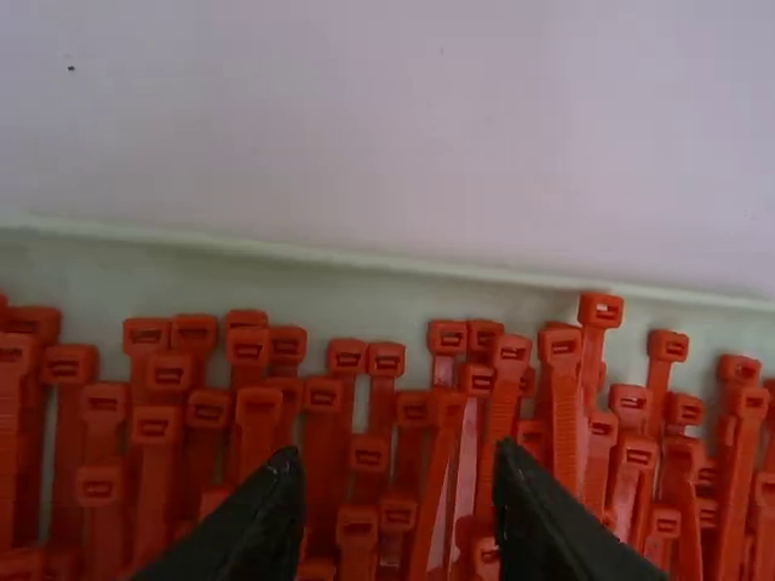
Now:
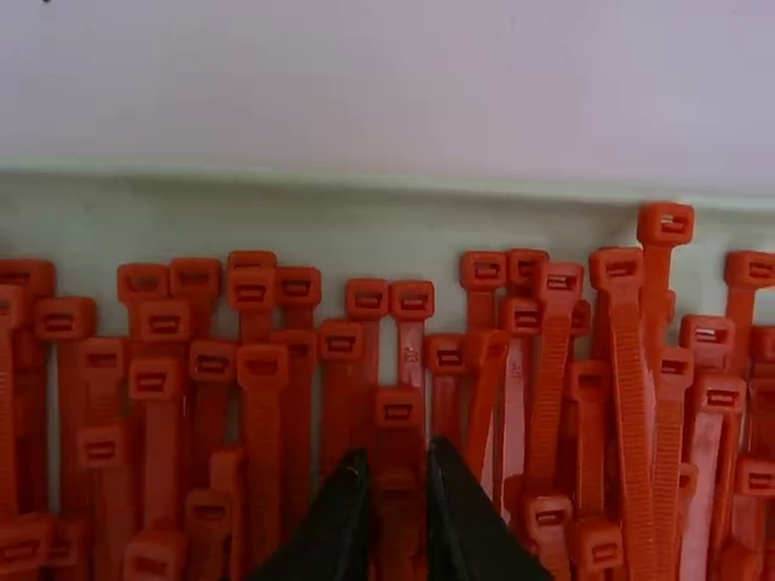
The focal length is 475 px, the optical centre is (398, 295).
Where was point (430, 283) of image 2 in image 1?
[402, 346]
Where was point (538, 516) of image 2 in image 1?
[483, 554]
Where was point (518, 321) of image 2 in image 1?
[475, 383]
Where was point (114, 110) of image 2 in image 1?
[128, 174]
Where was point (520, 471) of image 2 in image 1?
[469, 514]
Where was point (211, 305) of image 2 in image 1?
[207, 358]
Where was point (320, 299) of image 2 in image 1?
[304, 357]
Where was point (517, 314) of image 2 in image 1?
[474, 377]
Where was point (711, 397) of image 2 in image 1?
[629, 455]
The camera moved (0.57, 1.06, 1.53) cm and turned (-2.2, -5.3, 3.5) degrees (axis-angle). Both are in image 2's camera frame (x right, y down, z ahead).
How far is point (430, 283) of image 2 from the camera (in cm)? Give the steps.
Same point in image 1: (402, 346)
Lens distortion: small
Without the rotation = (402, 346) rotated by (2.2, 5.3, -3.5) degrees = (449, 326)
Disparity in y = 326 - 283 = 43 px
Pixels from centre = 326 - 295 = 31 px
Depth = (focal length * move down - pixels from centre * move ahead) / disparity = (475 * 1.06 - 31 * 1.53) / 43 = (503.5 - 47.43) / 43 = 456.07 / 43 = 10.6 cm
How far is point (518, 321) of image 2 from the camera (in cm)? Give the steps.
Same point in image 1: (475, 383)
Lens distortion: small
Without the rotation = (475, 383) rotated by (2.2, 5.3, -3.5) degrees = (525, 360)
Disparity in y = 360 - 321 = 39 px
Pixels from centre = 360 - 295 = 65 px
Depth = (focal length * move down - pixels from centre * move ahead) / disparity = (475 * 1.06 - 65 * 1.53) / 39 = (503.5 - 99.45) / 39 = 404.05 / 39 = 10.4 cm
